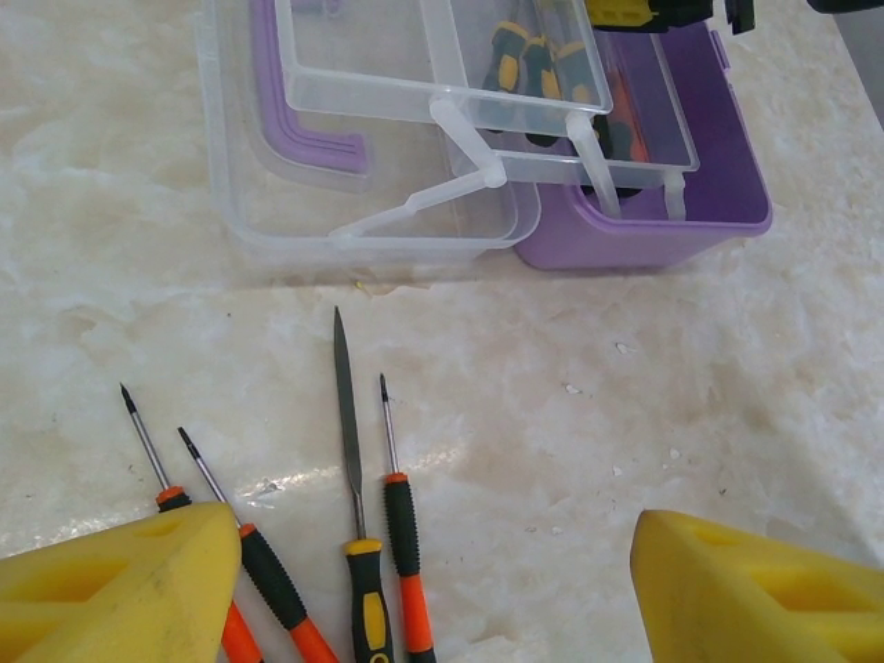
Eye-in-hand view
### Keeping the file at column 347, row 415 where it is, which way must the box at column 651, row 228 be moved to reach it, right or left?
left

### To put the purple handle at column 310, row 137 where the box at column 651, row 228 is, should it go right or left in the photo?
right

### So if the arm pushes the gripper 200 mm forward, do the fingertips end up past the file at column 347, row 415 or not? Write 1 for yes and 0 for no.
1

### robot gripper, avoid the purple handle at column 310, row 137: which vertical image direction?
down

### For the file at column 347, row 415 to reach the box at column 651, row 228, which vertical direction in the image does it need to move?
up

